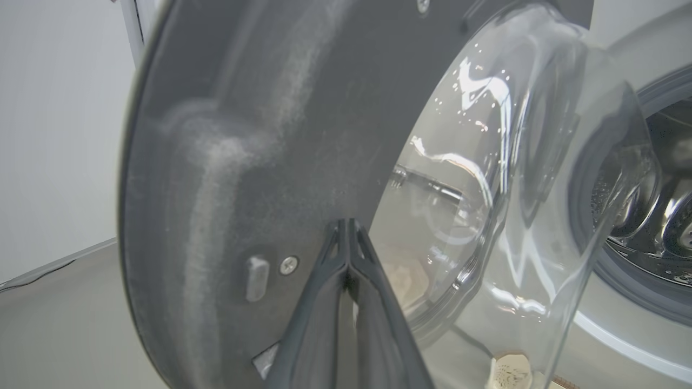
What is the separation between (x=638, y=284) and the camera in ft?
1.158

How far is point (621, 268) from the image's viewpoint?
1.182ft

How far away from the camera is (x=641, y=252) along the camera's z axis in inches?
13.81

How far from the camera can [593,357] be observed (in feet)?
1.310

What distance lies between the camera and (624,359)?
0.370 m
